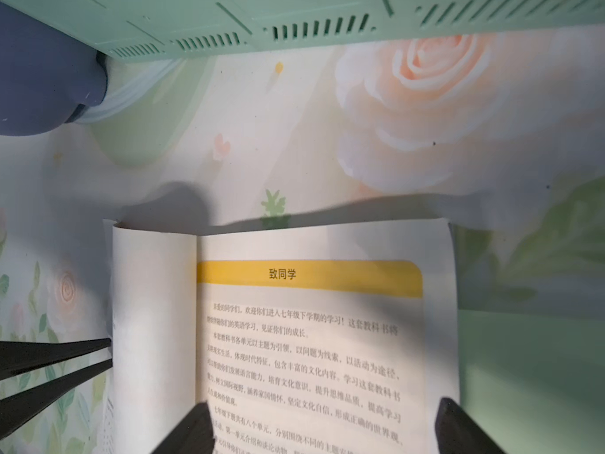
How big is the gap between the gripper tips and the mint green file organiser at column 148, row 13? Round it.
It's 20 cm.

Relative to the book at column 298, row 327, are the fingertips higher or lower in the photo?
The fingertips are lower in the photo.

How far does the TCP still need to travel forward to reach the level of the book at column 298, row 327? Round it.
About 6 cm, forward only.

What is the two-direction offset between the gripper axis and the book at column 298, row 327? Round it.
It's 1 cm to the left and 3 cm down.

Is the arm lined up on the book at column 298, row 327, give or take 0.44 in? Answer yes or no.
no

